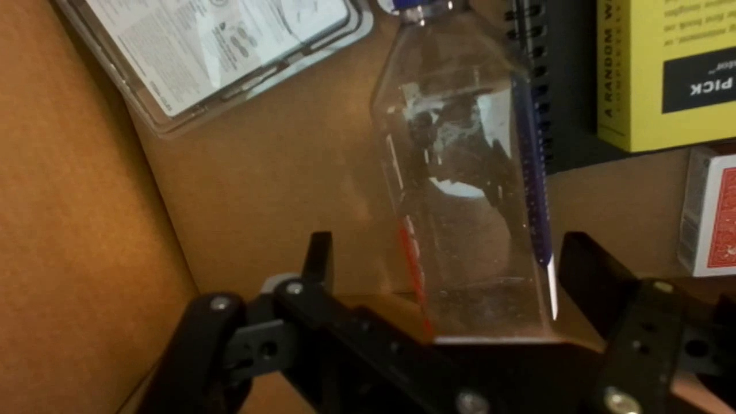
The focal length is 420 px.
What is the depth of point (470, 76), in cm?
14.7
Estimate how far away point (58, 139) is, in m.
0.191
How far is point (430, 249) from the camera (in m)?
0.187
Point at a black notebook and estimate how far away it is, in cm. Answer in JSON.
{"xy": [553, 25], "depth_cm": 18.0}
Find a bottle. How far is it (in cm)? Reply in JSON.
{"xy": [451, 105], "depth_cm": 15.1}
